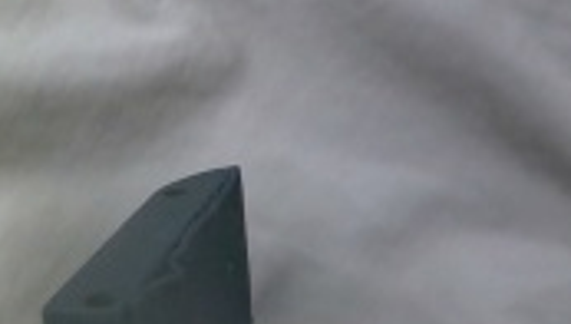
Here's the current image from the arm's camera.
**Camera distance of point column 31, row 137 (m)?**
0.146 m

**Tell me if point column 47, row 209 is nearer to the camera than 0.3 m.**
yes

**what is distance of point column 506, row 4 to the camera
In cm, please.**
13.9 cm

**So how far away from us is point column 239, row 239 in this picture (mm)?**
97 mm

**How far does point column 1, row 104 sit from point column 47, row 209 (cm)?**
2.9 cm

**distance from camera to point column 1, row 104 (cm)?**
15.2 cm

